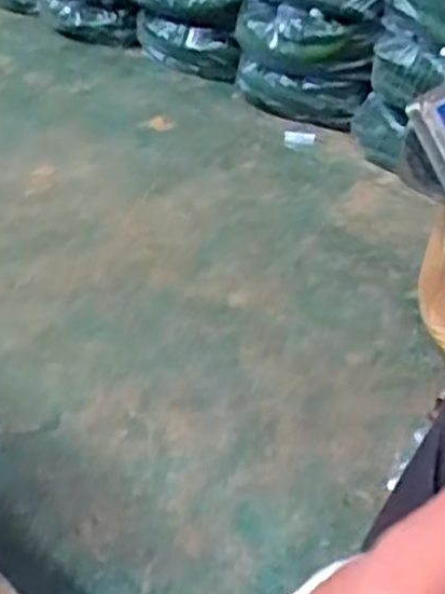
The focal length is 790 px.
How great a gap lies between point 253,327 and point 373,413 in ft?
0.727

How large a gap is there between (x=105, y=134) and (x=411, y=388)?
2.896ft

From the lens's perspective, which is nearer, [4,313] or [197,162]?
[4,313]

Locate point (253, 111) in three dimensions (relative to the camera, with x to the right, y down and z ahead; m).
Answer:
(0.074, -0.439, 1.856)

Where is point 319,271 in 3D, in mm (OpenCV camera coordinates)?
(168, -46, 1383)

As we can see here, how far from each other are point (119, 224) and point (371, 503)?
682 millimetres

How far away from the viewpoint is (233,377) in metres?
1.144

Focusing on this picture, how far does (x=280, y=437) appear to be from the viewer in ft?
3.486

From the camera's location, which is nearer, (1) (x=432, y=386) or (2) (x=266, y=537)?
(2) (x=266, y=537)

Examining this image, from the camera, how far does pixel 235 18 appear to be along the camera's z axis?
176.8cm

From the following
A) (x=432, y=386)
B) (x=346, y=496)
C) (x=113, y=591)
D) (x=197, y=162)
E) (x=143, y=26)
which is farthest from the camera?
(x=143, y=26)

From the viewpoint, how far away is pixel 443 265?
3.782 feet

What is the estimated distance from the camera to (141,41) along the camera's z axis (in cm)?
201.1

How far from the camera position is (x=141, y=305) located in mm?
1240

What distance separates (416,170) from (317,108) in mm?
806

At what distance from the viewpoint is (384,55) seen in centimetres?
158.7

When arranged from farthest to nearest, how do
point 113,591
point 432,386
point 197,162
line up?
point 197,162 → point 432,386 → point 113,591

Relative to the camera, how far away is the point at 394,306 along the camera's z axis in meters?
1.276

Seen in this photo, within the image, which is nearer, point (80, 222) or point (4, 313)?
point (4, 313)

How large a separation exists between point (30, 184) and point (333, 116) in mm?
693

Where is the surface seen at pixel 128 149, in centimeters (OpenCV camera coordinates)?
(-20.0, -31.4, 165.8)

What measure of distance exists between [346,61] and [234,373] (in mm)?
833

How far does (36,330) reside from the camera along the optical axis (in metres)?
1.232
